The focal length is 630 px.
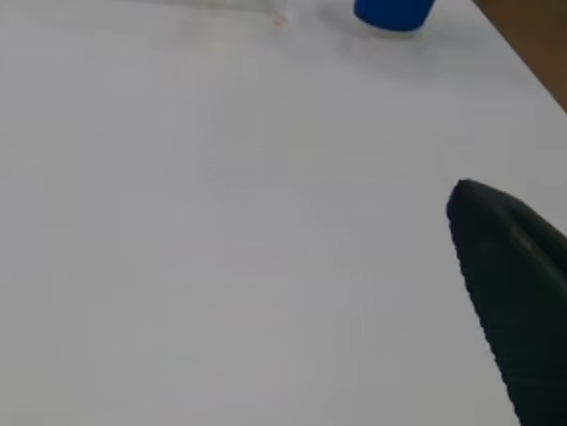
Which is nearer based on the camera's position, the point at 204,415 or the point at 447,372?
the point at 204,415

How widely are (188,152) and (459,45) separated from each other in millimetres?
280

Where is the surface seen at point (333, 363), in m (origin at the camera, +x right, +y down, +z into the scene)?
(0.020, 0.064, 0.276)

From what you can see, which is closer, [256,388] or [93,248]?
[256,388]

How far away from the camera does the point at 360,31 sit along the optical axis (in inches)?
21.28

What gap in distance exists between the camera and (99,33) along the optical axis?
468 mm

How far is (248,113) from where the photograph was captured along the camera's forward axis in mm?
415

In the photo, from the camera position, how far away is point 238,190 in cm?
35.2

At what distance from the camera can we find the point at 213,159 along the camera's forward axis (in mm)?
370

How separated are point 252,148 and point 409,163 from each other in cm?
9.5

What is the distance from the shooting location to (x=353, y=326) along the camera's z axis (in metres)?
0.294

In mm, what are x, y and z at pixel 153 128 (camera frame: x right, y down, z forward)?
(-80, -52, 382)

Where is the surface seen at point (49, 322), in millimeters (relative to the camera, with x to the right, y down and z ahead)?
(-100, 47, 257)

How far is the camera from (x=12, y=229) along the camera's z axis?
11.58 inches

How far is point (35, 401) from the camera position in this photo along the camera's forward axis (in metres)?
0.228

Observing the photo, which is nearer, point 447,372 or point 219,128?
point 447,372

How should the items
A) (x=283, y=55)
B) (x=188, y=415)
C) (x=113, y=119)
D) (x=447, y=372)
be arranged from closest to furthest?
(x=188, y=415)
(x=447, y=372)
(x=113, y=119)
(x=283, y=55)

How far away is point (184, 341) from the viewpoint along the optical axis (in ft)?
0.874

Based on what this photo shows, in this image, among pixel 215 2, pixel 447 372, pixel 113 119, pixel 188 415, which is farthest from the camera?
pixel 215 2

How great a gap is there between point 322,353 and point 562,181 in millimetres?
217

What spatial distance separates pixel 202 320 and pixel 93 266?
58mm

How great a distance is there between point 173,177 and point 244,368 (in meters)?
0.130

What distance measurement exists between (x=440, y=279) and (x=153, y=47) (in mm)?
270
